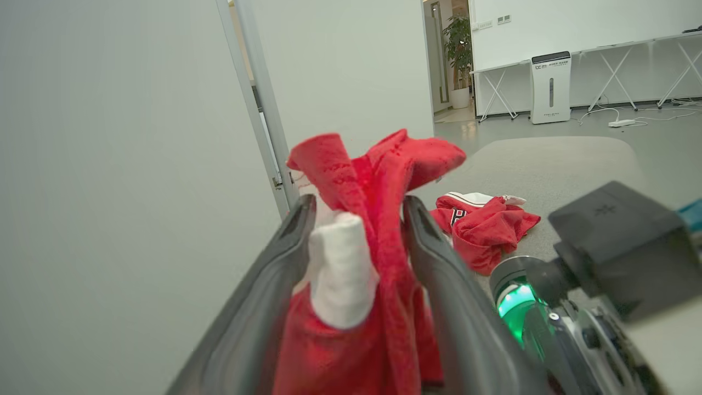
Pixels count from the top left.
Between the surface at (541,73) and the surface at (119,206), which is at greater depth?
the surface at (541,73)
Between the surface at (120,331) and the surface at (252,166), which is at greater depth?
the surface at (252,166)
Between the surface at (442,50) and the surface at (500,127), which is at greater depth?
the surface at (442,50)
Estimate the distance between the camera and the surface at (138,63).
45.8 centimeters
